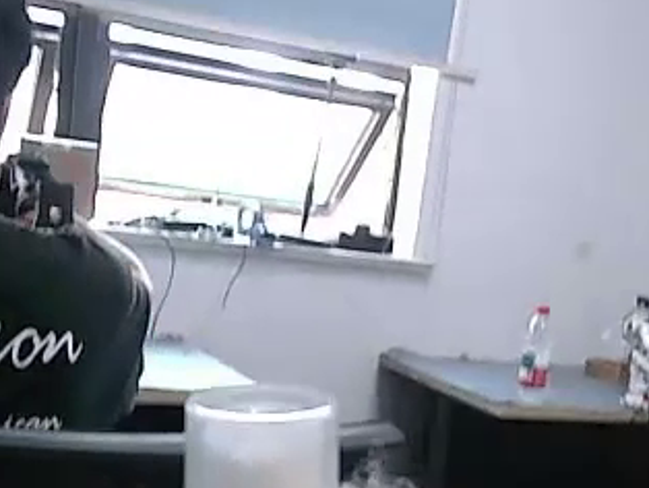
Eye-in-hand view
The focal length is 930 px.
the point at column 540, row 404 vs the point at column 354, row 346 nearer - The point at column 540, row 404.
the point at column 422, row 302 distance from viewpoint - 8.4 ft.
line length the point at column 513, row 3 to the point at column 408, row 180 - 1.8 ft.
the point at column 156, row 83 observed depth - 7.6 ft.
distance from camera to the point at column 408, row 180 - 8.3 ft.
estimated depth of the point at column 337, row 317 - 8.1 ft.
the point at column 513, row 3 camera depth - 8.5 ft.
